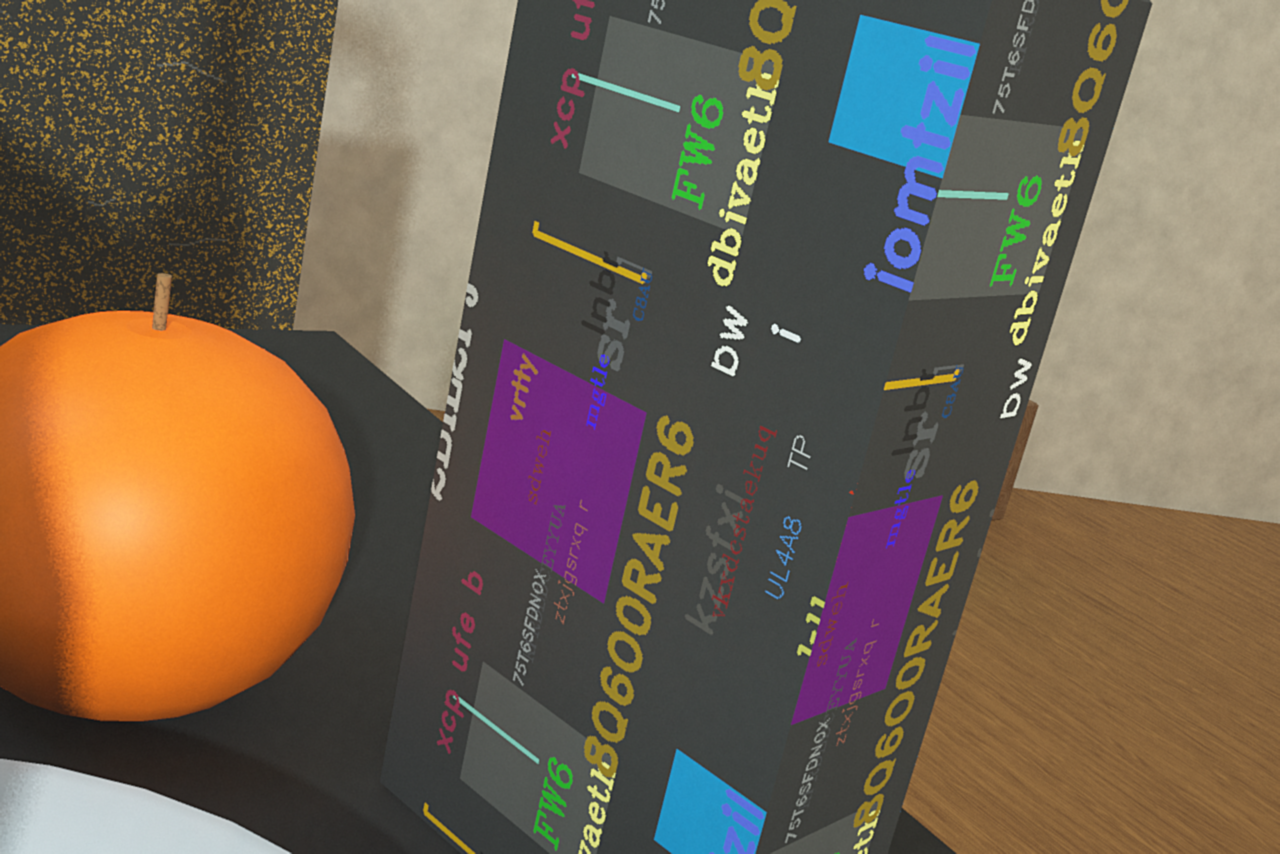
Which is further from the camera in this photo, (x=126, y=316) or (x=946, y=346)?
(x=126, y=316)

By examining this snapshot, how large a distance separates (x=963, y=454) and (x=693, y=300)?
4.5cm

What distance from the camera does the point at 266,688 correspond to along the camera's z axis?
301 millimetres

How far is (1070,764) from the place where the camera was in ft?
6.273

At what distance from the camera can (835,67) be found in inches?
7.50

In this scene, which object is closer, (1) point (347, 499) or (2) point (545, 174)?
(2) point (545, 174)

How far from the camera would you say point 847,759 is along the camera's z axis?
0.223m

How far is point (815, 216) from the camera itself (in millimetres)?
195

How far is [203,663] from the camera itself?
256 mm

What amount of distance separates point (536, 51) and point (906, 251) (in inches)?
2.98

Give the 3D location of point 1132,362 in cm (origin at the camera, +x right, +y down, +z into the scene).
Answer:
(98.4, -12.9, 291.8)

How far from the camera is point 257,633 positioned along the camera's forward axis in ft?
0.853

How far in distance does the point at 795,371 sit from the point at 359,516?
0.216 meters

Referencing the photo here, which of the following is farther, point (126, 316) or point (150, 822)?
point (126, 316)

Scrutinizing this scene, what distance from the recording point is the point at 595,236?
0.224 meters

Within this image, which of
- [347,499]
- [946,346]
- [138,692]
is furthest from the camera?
[347,499]

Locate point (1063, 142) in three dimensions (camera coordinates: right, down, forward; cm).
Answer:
(5.8, -3.9, 19.9)

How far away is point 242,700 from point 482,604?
0.241 ft

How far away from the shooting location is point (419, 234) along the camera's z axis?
256.5 centimetres

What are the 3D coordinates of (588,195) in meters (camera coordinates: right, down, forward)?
(-0.008, -0.036, 0.224)

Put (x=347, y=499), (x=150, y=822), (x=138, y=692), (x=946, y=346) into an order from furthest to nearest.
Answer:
(x=347, y=499), (x=138, y=692), (x=150, y=822), (x=946, y=346)

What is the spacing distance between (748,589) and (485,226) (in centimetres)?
7.7
